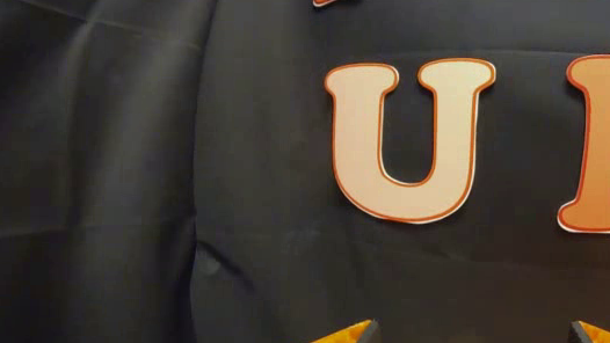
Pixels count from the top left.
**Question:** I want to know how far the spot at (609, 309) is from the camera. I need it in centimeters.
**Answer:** 42.8 centimeters

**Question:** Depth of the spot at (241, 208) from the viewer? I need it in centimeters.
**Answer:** 79.8 centimeters

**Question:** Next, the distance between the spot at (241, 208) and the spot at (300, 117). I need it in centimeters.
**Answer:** 25.0 centimeters

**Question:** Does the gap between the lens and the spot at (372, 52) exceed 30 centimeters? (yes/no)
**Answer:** yes

